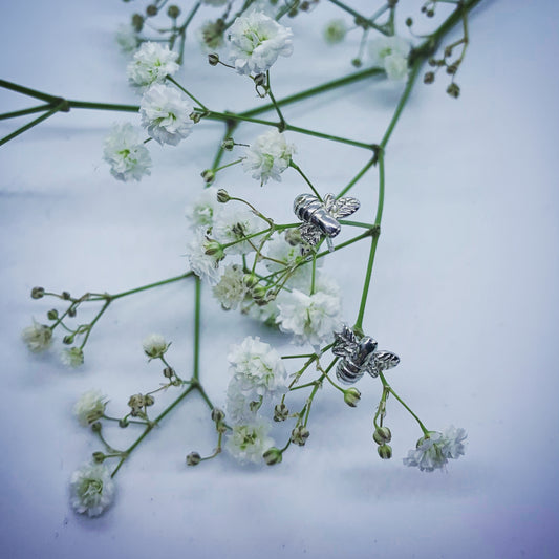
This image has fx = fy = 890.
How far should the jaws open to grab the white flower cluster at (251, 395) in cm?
0.8
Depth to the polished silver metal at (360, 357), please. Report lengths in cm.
13.1
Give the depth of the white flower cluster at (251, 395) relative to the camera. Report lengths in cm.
12.7
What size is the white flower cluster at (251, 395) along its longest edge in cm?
1.8
